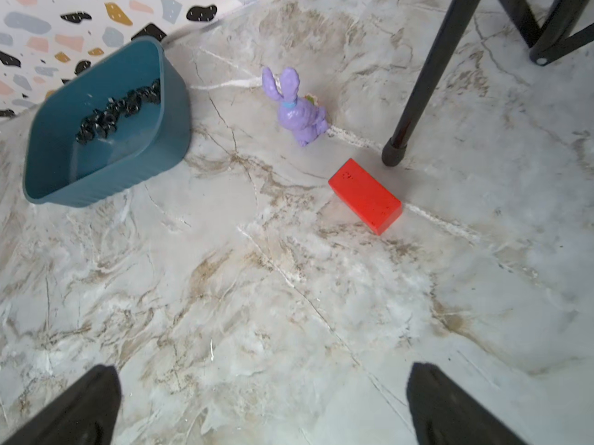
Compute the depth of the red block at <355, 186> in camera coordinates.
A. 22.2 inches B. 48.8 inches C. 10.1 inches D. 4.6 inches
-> C. 10.1 inches
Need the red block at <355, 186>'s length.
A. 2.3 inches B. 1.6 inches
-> A. 2.3 inches
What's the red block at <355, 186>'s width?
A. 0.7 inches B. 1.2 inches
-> B. 1.2 inches
